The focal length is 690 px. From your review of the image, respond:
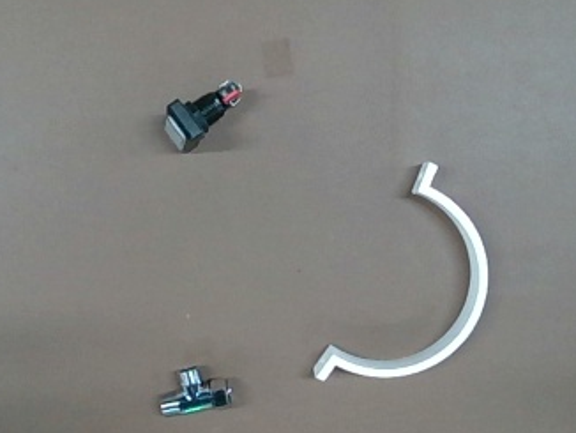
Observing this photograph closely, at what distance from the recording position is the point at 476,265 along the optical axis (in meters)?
0.562

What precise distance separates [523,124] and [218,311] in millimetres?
288

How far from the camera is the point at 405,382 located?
57.5cm

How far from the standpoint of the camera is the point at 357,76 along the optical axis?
0.566 meters

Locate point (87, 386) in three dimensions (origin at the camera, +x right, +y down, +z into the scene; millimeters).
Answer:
(-171, 145, 563)

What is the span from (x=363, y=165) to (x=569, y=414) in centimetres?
26.7

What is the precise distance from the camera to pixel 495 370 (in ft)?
1.898

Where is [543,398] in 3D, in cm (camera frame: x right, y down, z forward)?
(20.9, 15.1, 58.1)

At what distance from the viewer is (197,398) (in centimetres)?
55.4

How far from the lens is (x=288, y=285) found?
56.9 cm

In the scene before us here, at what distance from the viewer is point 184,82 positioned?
22.04 inches

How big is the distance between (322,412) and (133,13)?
1.198 feet

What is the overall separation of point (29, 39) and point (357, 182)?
295 mm

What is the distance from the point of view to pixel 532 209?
0.576 m

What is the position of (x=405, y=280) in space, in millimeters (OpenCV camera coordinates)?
(94, 53, 573)

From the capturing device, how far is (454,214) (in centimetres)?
55.6

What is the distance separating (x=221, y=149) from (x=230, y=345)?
0.535ft

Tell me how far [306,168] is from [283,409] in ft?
0.661
